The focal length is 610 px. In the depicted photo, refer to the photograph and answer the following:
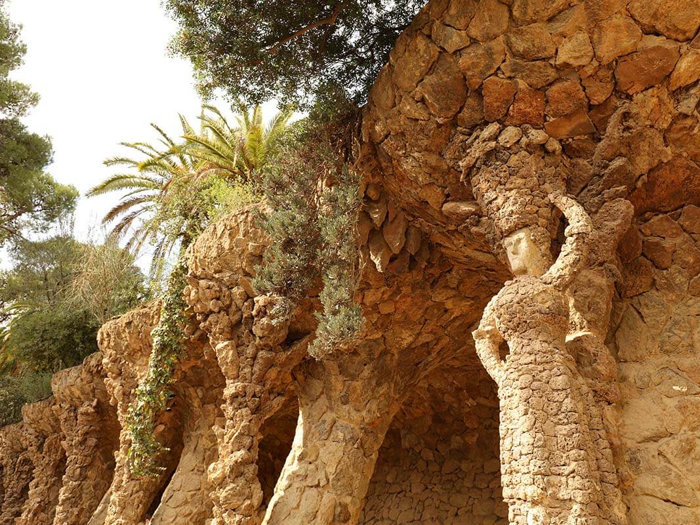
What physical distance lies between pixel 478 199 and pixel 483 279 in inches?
73.3

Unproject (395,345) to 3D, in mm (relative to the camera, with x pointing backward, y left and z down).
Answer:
(-6902, -519, 938)

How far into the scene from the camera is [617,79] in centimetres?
454

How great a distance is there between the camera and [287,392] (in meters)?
7.02

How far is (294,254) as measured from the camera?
642 centimetres

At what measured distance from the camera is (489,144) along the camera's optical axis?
15.8ft

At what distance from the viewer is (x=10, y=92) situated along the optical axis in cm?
1003

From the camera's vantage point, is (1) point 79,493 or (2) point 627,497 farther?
(1) point 79,493

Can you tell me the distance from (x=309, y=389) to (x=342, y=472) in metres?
1.02

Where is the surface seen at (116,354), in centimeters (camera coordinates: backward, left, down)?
(-915, 351, 138)

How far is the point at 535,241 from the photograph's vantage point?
4.64 m

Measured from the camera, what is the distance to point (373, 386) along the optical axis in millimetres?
6771

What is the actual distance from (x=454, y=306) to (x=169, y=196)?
6.90 m

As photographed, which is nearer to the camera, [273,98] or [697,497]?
[697,497]

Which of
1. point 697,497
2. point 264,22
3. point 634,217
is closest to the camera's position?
point 697,497

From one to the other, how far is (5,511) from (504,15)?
1207 cm

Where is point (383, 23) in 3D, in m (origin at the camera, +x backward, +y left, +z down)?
(-6.22, -0.34, -2.43)

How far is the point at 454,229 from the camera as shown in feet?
18.7

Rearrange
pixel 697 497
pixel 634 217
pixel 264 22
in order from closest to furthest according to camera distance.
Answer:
pixel 697 497, pixel 634 217, pixel 264 22

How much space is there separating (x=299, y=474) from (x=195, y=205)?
5.37 meters

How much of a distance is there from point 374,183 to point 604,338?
8.47ft

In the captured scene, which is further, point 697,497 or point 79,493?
point 79,493

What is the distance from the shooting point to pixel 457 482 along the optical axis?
8.73m
